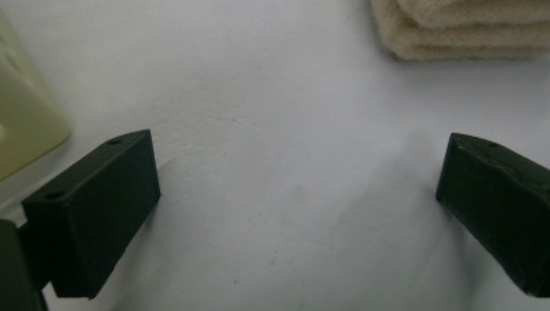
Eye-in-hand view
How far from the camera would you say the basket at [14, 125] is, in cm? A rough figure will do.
8cm.
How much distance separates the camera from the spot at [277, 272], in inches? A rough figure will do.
3in.
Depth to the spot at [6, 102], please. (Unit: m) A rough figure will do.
0.08m.
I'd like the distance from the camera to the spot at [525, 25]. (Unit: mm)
103mm.
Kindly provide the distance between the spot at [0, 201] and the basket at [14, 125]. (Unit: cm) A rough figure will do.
3cm.
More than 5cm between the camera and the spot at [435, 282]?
Yes.
